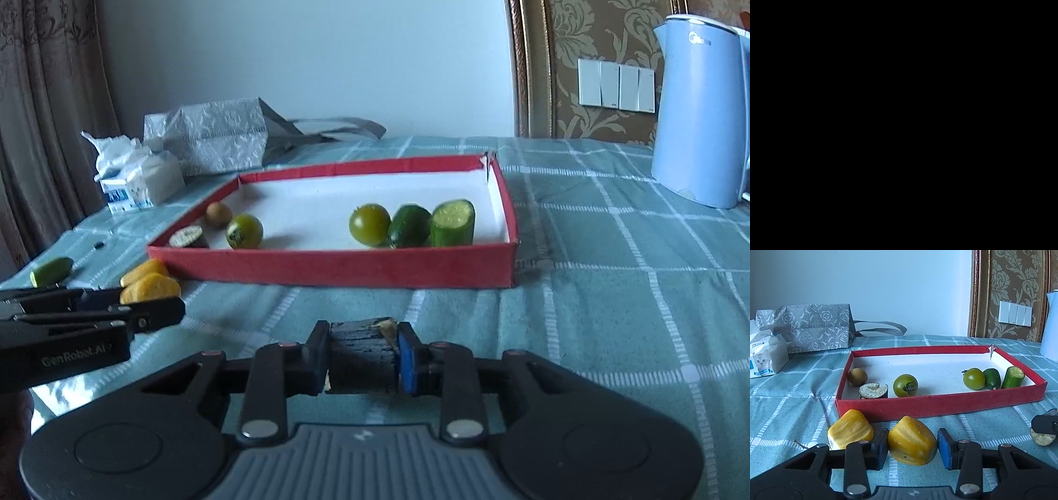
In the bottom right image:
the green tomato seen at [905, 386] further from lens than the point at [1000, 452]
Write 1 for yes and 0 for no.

1

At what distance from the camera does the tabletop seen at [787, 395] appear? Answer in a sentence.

The distance between the lens and the tabletop seen at [787, 395] is 27.8cm.

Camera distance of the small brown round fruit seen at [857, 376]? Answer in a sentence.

From the viewpoint of this photo, the small brown round fruit seen at [857, 376] is 29.3cm away.

